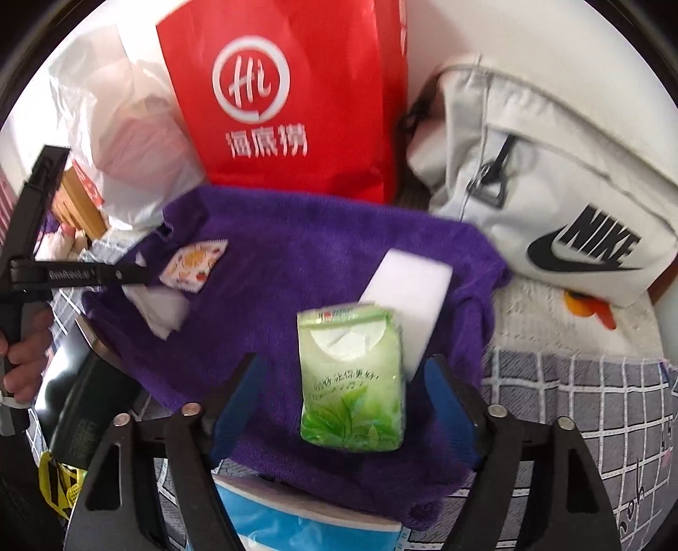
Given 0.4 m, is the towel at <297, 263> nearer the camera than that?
yes
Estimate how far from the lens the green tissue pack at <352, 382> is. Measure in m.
around 0.12 m
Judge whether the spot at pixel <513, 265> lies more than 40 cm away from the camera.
no
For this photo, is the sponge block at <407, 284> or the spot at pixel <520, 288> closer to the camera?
the sponge block at <407, 284>
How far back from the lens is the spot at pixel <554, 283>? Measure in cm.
around 19 cm
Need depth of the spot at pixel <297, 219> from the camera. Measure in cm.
around 25 cm
